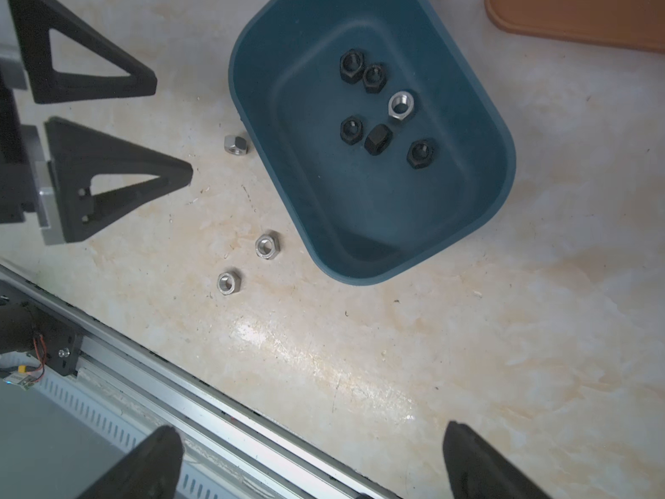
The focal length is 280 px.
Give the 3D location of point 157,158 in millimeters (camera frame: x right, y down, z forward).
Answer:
(-106, -51, 168)

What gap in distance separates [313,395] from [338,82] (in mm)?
308

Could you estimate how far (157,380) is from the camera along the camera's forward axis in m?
0.341

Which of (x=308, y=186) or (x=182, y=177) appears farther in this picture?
(x=308, y=186)

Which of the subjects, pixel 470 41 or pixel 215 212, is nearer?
pixel 470 41

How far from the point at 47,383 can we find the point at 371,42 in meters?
0.602

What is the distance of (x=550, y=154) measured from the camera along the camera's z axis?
26.0cm

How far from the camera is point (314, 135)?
30.8 centimetres

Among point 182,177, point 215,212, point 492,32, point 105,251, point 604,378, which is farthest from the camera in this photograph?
point 105,251

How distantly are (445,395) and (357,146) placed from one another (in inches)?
9.48

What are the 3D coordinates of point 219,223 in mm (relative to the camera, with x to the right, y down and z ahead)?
(-137, -29, 334)

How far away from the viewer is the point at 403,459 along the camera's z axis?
0.903 ft

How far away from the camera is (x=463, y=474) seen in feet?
0.262

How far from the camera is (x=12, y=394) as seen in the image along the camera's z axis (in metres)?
0.399

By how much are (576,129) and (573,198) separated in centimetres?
5.3

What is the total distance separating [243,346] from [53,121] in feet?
0.832

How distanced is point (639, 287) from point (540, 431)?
0.441ft

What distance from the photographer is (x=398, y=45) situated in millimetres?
288

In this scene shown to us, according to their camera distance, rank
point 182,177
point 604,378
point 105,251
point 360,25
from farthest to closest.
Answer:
point 105,251, point 360,25, point 604,378, point 182,177

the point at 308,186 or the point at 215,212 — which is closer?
the point at 308,186

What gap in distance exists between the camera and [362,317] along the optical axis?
290mm

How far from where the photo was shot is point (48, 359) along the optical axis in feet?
1.221

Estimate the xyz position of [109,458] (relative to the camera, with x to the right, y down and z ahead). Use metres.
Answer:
(-0.306, 0.265, 0.351)
